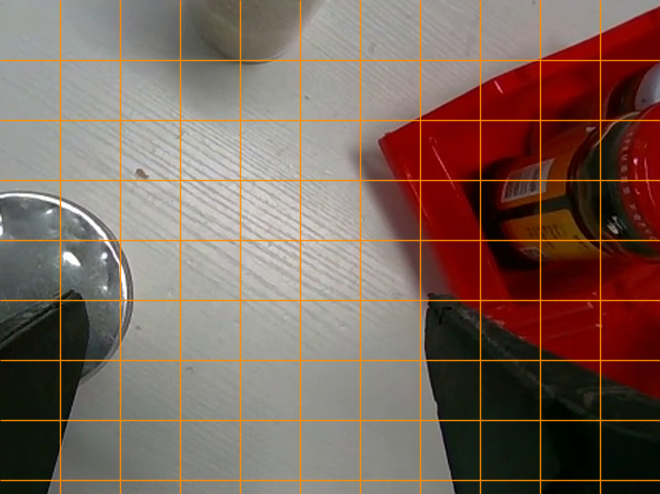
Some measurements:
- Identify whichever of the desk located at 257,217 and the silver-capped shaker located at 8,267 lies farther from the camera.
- the desk
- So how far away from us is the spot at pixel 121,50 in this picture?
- 30.8 cm
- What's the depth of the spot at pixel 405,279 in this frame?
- 35.4 cm
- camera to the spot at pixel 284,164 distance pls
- 33.4 cm
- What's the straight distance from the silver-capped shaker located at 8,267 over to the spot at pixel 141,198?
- 15.9 cm
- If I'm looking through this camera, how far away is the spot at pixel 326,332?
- 33.6 cm
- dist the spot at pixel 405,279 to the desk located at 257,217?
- 9.3 cm
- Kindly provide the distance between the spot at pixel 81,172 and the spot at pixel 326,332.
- 15.4 cm
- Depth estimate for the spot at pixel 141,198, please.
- 30.7 cm
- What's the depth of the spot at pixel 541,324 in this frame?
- 31.3 cm
